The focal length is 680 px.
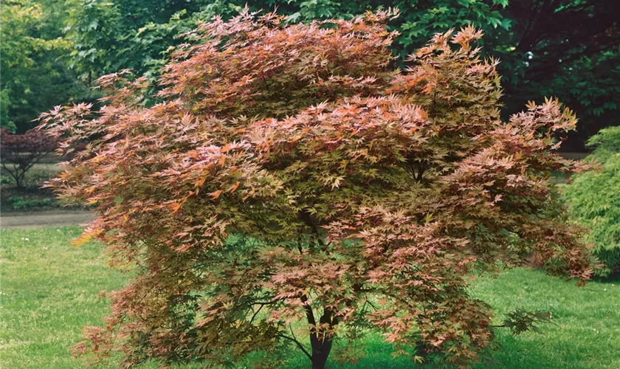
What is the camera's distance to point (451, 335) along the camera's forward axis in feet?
15.2

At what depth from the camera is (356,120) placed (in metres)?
4.69

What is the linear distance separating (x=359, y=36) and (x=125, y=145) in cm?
221

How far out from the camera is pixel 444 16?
12305mm

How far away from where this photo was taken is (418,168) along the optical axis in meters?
5.43

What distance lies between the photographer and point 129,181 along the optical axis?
479 centimetres

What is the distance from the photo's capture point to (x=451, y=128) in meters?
5.19

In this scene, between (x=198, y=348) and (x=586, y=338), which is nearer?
(x=198, y=348)

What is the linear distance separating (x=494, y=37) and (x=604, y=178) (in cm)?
506

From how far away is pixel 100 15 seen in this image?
15062 millimetres

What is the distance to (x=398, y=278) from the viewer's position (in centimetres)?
468

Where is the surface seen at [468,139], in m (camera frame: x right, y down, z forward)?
(1.22, -0.35, 5.23)

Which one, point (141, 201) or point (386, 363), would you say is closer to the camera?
point (141, 201)

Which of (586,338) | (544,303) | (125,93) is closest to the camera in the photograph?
(125,93)

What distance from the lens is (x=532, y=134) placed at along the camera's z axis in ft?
16.6

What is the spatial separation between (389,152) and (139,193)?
1.80 meters

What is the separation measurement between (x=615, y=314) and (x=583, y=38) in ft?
36.7

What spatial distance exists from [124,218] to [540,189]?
2.95m

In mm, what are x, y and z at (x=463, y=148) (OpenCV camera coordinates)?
(1183, -277, 5262)

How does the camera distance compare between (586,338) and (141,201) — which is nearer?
(141,201)

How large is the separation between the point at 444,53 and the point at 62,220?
14536 millimetres

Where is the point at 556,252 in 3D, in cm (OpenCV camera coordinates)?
(199, 54, 549)

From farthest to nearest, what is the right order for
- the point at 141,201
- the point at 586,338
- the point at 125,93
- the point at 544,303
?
the point at 544,303 > the point at 586,338 > the point at 125,93 > the point at 141,201
